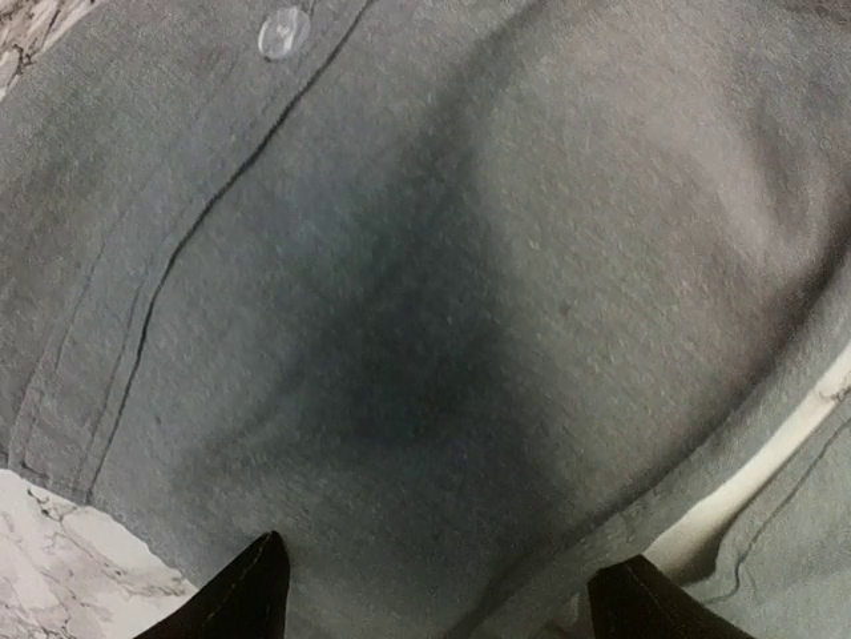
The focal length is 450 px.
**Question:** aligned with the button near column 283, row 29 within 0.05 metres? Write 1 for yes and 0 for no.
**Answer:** 0

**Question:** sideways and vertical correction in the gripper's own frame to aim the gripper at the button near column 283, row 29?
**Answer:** left 0.038 metres and up 0.117 metres

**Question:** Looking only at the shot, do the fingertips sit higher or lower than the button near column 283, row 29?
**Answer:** lower

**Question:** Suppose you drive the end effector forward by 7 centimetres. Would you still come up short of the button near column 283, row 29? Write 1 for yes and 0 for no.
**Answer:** 0

